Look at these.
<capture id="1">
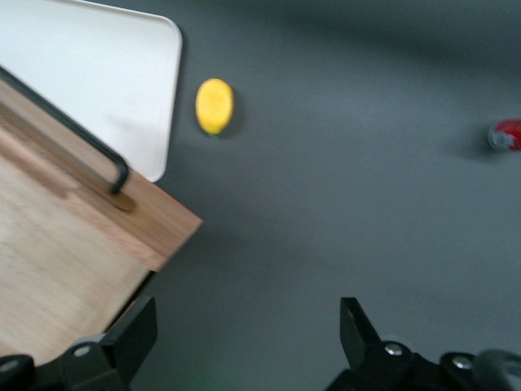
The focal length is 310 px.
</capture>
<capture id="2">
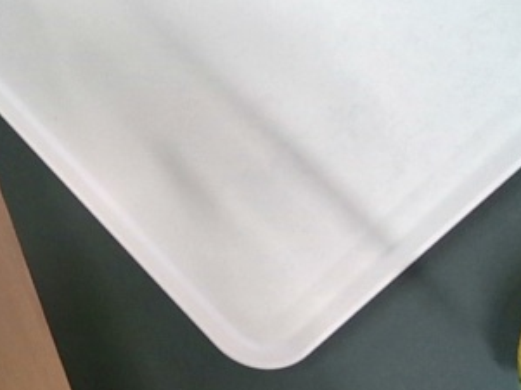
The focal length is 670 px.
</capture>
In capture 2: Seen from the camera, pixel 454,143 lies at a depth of 31 cm.
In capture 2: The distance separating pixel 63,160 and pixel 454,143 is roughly 20 cm.
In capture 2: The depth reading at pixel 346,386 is 34 cm.
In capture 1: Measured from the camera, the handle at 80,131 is 23 cm away.
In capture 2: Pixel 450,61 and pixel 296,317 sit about 14 cm from each other.
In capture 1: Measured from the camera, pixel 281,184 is 55 cm away.
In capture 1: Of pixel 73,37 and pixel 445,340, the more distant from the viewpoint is pixel 445,340.
